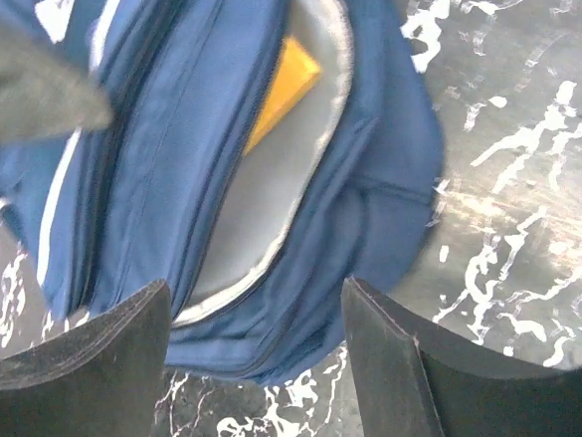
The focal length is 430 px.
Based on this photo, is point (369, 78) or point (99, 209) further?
point (369, 78)

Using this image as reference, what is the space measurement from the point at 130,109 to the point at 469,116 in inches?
7.84

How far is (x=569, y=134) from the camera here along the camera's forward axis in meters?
0.248

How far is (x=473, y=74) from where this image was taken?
10.65 inches

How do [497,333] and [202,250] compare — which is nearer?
[202,250]

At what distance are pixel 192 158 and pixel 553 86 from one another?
0.209 metres

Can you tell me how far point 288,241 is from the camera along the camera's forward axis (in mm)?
235

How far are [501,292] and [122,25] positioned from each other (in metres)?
0.241

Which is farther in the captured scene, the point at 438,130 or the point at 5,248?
the point at 5,248

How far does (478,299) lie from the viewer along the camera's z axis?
26.5 cm

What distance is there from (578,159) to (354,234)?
12.8 centimetres

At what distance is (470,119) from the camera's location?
10.64 inches

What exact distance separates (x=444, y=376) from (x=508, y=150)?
228 mm

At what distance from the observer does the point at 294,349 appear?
0.898 feet

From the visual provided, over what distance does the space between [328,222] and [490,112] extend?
0.393 ft

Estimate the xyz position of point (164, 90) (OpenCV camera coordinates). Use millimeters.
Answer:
(-52, -52, 174)

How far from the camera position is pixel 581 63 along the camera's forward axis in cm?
24.7

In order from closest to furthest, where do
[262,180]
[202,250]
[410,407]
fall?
[410,407], [202,250], [262,180]

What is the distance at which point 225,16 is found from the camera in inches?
6.64

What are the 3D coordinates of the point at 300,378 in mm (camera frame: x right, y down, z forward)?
(7, 118, 315)

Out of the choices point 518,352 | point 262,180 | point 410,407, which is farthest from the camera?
point 518,352

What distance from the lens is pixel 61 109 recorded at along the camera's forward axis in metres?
0.161

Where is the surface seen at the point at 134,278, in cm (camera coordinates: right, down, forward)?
(-8.2, 3.1, 22.0)
